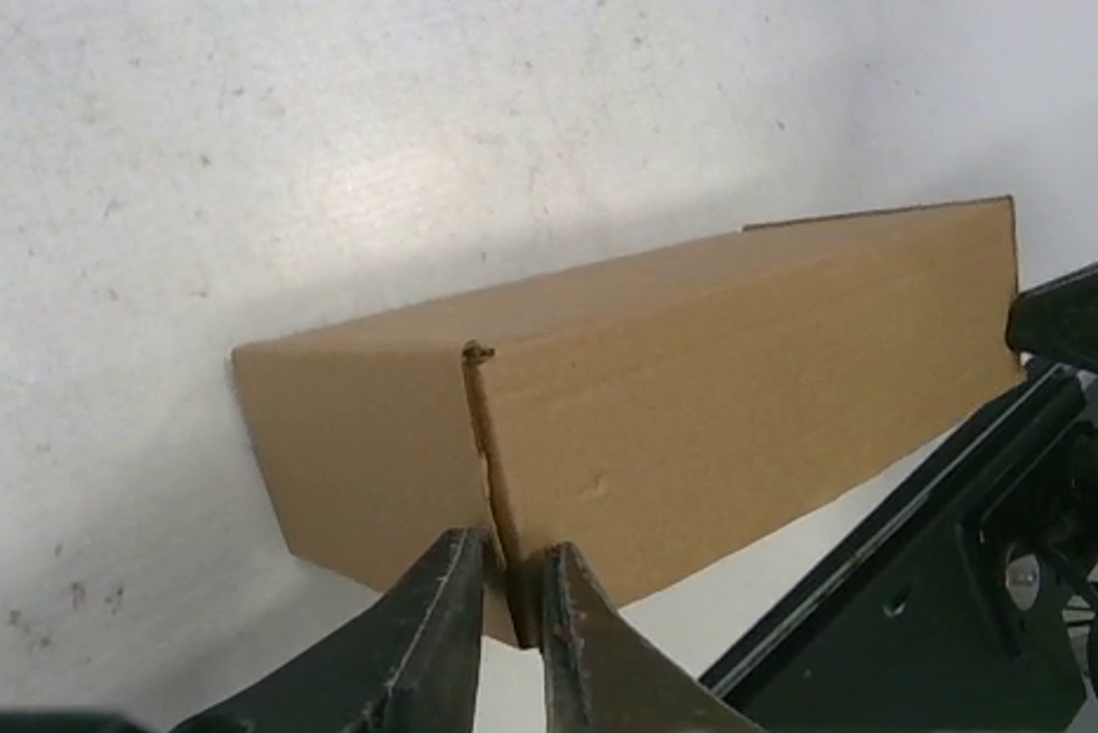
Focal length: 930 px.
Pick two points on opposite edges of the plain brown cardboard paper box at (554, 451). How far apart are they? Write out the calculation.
Actual size ≈ 18.7 cm
Edge pixels: (279, 516), (1005, 347)
Apparent size = √((1005 − 279)² + (516 − 347)²) = 745 px
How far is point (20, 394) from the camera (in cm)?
18.8
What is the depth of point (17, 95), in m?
0.192
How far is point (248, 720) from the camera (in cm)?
7.6
